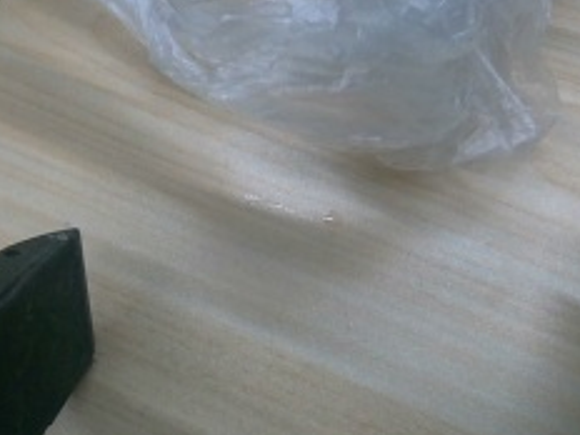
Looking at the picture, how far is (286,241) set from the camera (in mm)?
107

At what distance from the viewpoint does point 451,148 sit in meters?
0.108

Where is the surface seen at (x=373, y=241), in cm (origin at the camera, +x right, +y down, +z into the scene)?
(1.7, 0.5, 10.6)

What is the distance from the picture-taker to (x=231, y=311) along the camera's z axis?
101 millimetres

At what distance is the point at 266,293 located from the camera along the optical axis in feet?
0.335

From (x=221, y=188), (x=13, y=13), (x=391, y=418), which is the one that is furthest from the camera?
(x=13, y=13)

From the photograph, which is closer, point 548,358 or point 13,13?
point 548,358

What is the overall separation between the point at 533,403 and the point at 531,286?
2.1cm

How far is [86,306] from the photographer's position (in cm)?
8.2

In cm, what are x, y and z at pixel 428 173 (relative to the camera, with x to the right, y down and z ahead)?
(2.9, -0.9, 11.3)

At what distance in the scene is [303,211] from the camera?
110mm

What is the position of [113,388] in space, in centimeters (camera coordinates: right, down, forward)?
(-3.1, 3.0, 9.5)

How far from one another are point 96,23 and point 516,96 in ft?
0.330

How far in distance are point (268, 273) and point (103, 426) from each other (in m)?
0.039

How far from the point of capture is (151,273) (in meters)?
0.105

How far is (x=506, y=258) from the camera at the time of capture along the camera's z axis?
0.104m

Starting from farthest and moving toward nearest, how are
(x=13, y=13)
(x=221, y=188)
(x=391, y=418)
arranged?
(x=13, y=13)
(x=221, y=188)
(x=391, y=418)

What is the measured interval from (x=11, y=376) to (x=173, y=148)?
0.206ft

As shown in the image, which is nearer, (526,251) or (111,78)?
(526,251)

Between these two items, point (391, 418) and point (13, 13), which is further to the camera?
point (13, 13)

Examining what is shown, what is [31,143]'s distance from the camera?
0.119 metres

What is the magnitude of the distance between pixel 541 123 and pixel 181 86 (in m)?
0.078
